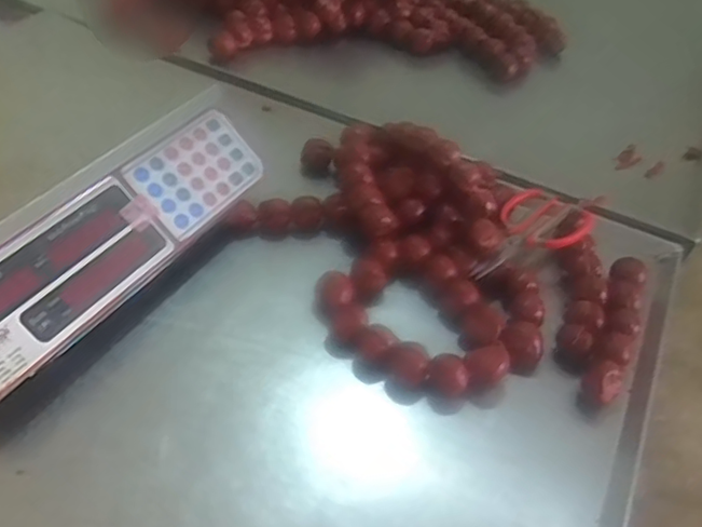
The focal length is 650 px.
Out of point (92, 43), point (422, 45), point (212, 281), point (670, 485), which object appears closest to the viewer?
point (212, 281)

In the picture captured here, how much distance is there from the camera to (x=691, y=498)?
1.485 m

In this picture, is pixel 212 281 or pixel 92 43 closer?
pixel 212 281

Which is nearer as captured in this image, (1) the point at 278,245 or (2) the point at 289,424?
(2) the point at 289,424

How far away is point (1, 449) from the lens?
0.503 m

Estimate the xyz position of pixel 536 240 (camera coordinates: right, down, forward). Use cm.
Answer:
(18.7, -2.3, 65.6)

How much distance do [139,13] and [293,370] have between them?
0.655 m

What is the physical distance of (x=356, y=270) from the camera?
604 mm

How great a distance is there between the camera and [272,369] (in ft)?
1.844

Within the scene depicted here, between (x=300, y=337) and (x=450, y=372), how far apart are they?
0.137 metres

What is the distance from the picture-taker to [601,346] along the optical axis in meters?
0.561

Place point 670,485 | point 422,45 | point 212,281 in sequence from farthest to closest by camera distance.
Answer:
point 670,485 > point 422,45 > point 212,281

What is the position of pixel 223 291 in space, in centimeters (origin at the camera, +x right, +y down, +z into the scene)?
(-12.0, 2.6, 61.7)

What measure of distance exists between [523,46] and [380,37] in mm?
221

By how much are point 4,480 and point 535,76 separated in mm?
917

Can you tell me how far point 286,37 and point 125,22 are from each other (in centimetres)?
25.7

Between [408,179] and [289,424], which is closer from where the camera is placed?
[289,424]

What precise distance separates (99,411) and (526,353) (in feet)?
1.188

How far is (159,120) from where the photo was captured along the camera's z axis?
23.14 inches

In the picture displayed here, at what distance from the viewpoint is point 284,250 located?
2.163ft

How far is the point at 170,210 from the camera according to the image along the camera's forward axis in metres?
0.602

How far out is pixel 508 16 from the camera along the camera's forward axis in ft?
3.268

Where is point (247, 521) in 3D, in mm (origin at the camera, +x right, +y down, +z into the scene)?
(-75, 187, 476)
